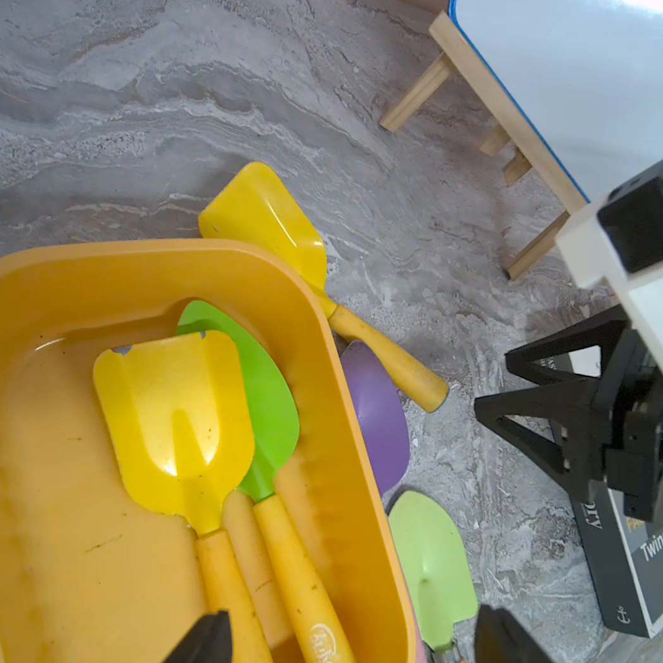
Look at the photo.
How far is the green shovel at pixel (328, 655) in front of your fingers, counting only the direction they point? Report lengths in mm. approximately 76 millimeters
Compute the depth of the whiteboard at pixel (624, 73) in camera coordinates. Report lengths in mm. approximately 310 millimeters
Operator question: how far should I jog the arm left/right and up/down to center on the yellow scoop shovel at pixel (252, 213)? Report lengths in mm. left 62 millimeters; up 57 millimeters
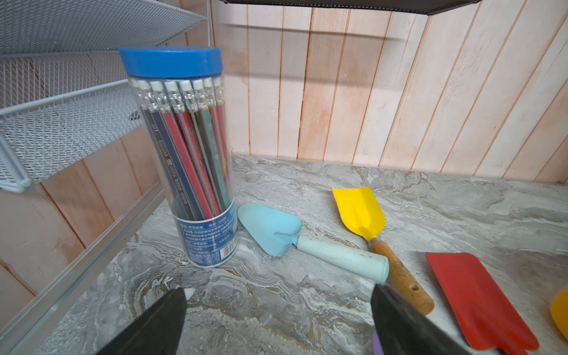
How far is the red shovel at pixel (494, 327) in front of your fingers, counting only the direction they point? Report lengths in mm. approximately 50 millimeters
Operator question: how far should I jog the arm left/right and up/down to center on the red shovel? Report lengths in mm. right 211 millimeters; down 118 millimeters
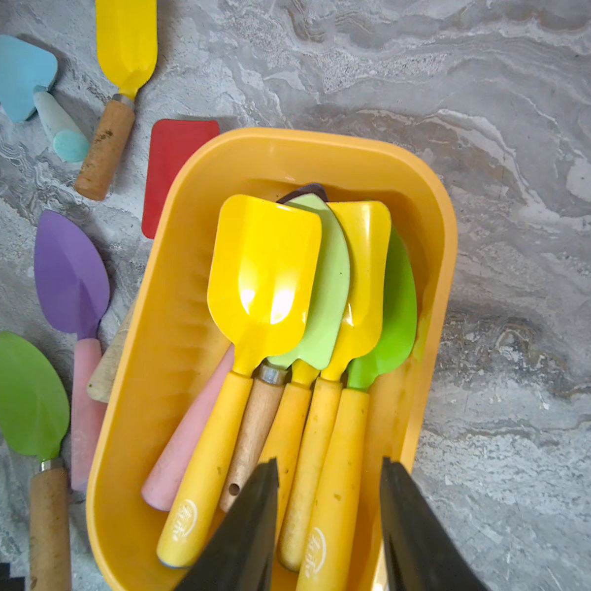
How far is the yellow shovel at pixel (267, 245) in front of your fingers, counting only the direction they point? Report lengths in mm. approximately 122 millimeters
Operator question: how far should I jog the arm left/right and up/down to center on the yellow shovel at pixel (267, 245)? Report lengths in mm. left 40 millimeters; up 24 millimeters
